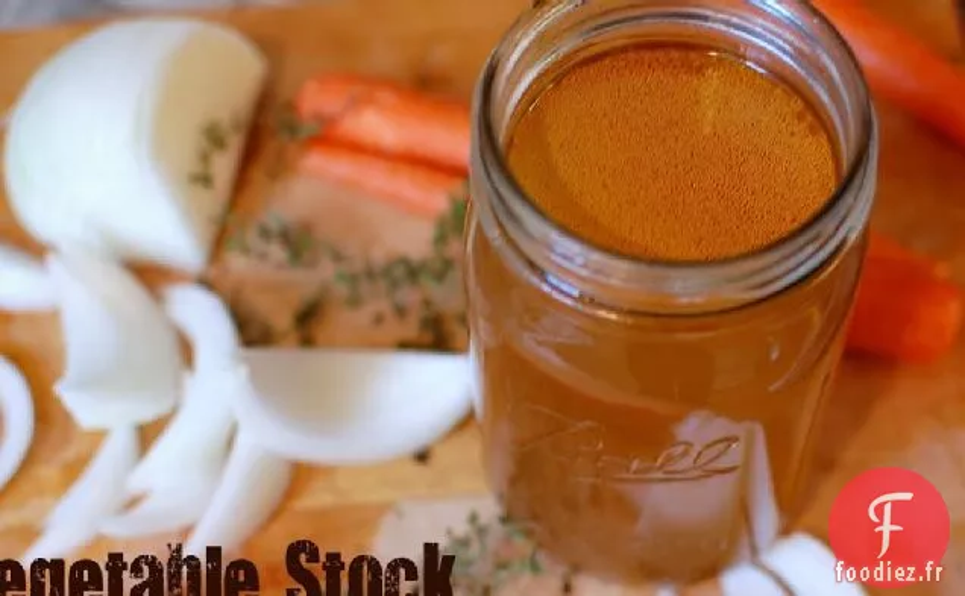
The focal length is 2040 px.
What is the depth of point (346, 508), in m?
0.552
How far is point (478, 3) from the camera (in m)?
0.629
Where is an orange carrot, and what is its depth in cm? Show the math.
Pixel: (387, 119)
Endpoints: (298, 94), (468, 141)
Apparent size = sqrt((468 - 298)^2 + (141 - 94)^2) = 176 px
True size: about 5.2 cm
Depth = focal length * true size / apparent size = 2040 * 5.2 / 176 = 60.3 cm
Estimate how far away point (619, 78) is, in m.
0.481
